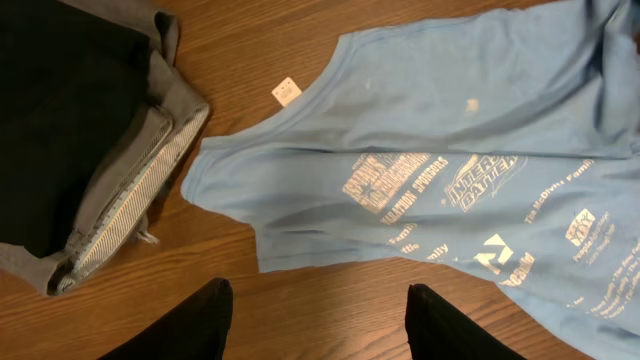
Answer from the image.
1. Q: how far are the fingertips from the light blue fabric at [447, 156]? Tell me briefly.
303 millimetres in a straight line.
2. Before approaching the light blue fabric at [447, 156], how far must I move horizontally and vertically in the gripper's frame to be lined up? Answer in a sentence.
Move 139 millimetres to the right and 61 millimetres down.
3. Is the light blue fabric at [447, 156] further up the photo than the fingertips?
Yes.
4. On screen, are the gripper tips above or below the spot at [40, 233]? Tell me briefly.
In the camera image, the gripper tips are below the spot at [40, 233].
